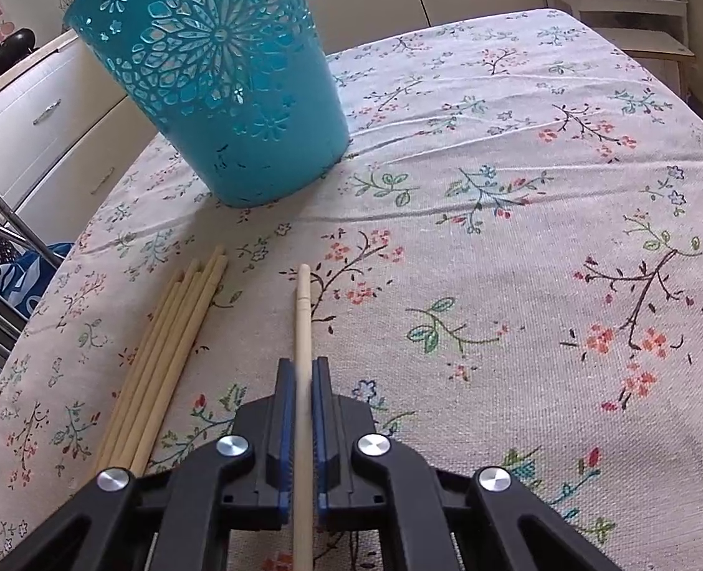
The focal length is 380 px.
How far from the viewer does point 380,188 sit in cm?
18.9

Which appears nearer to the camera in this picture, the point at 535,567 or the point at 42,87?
the point at 535,567

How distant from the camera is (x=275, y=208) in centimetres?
21.2

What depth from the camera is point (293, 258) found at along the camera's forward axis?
0.18 m

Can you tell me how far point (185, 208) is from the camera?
0.25 meters

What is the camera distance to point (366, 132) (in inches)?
9.18

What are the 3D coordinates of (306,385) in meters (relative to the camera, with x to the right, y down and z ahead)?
(-0.014, 0.033, 0.123)

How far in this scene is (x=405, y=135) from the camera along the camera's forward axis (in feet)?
0.70

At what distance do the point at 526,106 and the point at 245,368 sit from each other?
20.8 cm

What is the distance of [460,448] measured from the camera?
0.324 ft

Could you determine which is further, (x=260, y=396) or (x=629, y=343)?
(x=260, y=396)

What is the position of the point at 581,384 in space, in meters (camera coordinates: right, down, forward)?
(0.069, 0.029, 0.096)

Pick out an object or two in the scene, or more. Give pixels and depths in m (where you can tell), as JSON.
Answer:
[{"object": "teal cut-out basket", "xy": [215, 49], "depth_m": 0.144}, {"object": "floral tablecloth", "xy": [522, 210], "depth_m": 0.148}, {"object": "blue bag", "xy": [23, 274]}, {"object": "white trolley", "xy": [637, 5]}]

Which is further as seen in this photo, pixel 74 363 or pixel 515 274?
pixel 74 363

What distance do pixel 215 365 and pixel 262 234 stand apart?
3.11 inches

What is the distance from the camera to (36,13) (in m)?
1.03

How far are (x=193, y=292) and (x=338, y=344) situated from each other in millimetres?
87

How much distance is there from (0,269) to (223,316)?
0.84m
